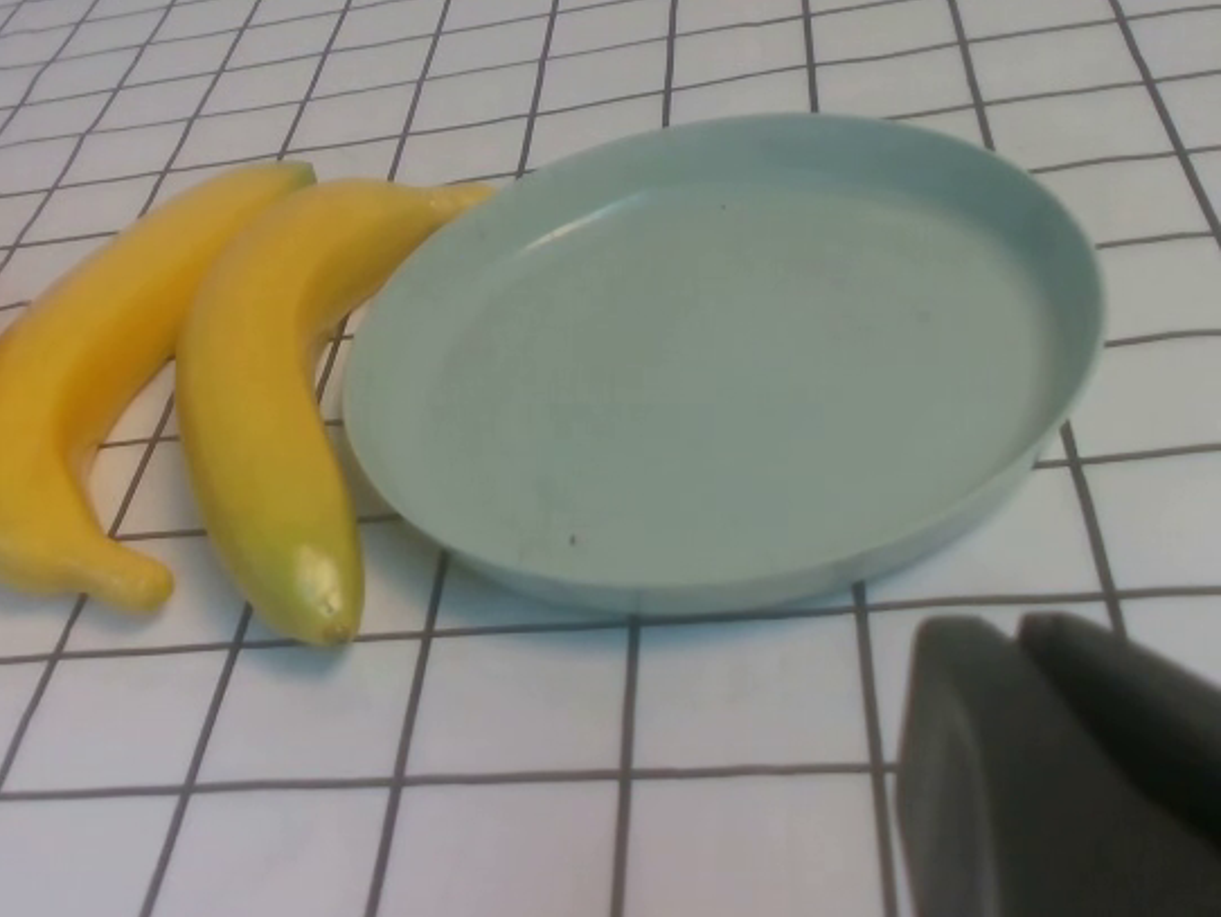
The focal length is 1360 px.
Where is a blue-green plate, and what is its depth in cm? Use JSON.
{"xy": [722, 366], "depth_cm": 33.6}
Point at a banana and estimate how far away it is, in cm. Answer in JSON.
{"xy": [61, 372], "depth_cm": 36.7}
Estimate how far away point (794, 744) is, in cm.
25.7
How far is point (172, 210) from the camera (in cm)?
41.4
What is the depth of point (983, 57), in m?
0.42
